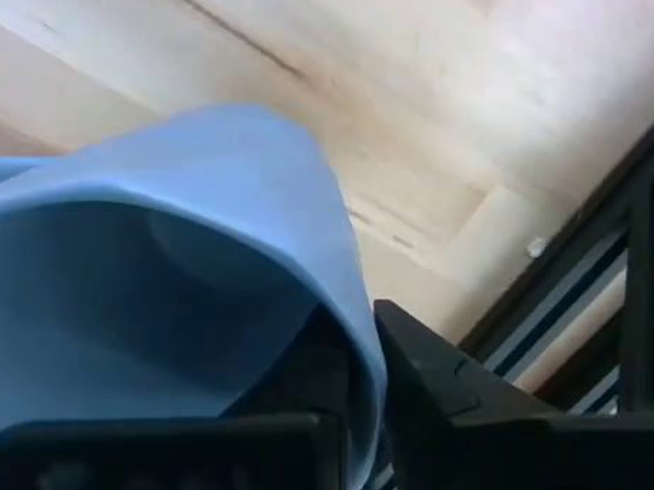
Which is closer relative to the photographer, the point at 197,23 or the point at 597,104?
the point at 197,23

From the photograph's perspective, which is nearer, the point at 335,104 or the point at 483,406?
the point at 483,406

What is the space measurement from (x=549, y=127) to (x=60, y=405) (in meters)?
0.18

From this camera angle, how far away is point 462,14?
16.0 cm

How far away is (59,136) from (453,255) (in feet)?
0.53

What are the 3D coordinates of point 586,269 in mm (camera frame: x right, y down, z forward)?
(105, 10, 188)

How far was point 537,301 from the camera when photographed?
0.20 m

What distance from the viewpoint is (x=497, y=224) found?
0.646ft

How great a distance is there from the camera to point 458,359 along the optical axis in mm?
74

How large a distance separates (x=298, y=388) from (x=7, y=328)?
0.07m

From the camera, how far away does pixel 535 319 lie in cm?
19.7

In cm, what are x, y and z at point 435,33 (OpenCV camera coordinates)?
(3.8, -7.4, 16.2)

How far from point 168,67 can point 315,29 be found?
0.05 meters

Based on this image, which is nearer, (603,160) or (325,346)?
(325,346)

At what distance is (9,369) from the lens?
0.10 m

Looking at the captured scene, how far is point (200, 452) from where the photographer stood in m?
0.04

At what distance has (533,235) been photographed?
0.20 m

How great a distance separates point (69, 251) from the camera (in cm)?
11.7

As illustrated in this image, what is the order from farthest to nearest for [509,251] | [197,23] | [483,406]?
1. [509,251]
2. [197,23]
3. [483,406]

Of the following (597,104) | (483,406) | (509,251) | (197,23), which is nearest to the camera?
(483,406)

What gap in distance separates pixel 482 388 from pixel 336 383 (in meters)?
0.02

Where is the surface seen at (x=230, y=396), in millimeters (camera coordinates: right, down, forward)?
(-26, 41, 126)

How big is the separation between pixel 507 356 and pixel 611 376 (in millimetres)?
55
